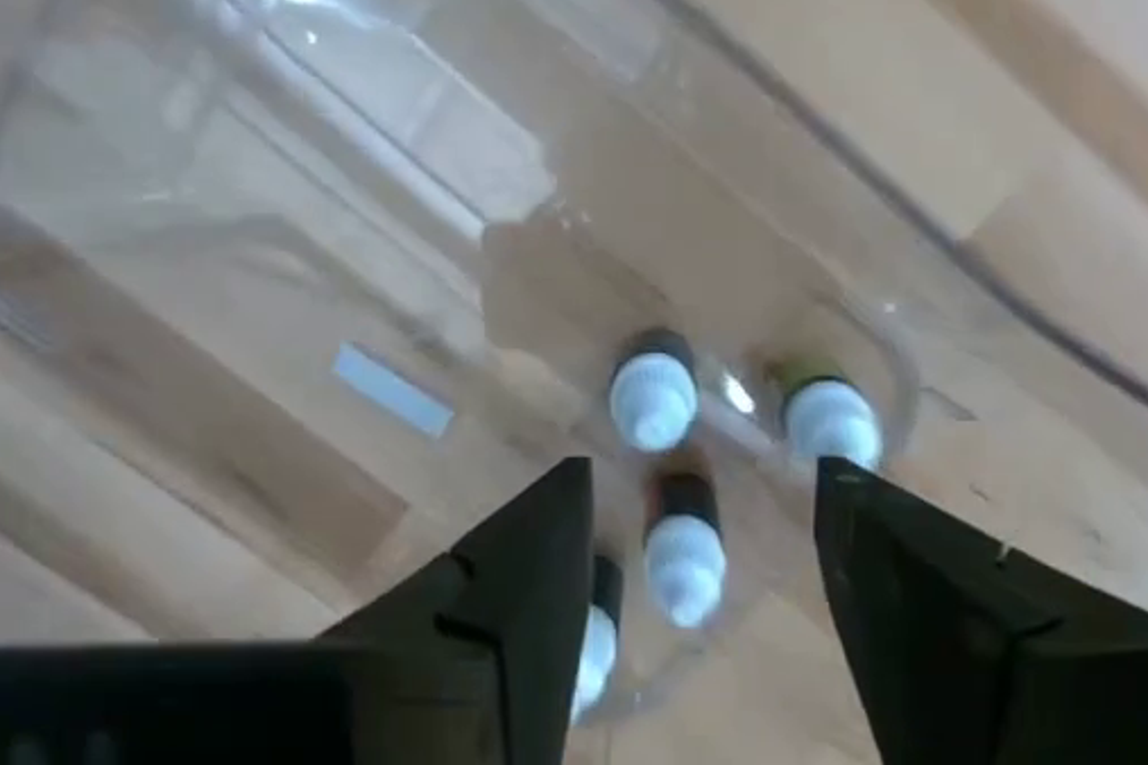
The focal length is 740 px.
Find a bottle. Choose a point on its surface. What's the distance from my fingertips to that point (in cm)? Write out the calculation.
Where the fingertips would meet: pixel (712, 483), depth ≈ 10.9 cm
Bottle: pixel (653, 388), depth ≈ 15.0 cm
Ahead = object depth - fingertip depth = 15.0 - 10.9 = 4.1 cm
Right of the fingertips ≈ -0.8 cm
Down from the fingertips ≈ -1.2 cm
Straight-line distance = sqrt(ahead^2 + right^2 + down^2) = sqrt(4.1^2 + (-0.8)^2 + (-1.2)^2) = 4.3 cm
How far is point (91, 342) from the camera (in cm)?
19.2
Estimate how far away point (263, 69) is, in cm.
17.3
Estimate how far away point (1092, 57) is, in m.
0.166
